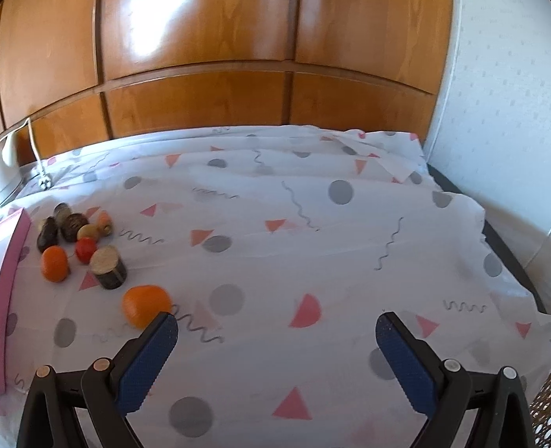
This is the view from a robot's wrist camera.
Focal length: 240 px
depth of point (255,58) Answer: 0.384 m.
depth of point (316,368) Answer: 0.153 m.
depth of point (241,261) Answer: 0.233 m.
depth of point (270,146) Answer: 0.435 m.
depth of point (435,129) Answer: 0.504 m.
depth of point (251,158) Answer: 0.365 m.
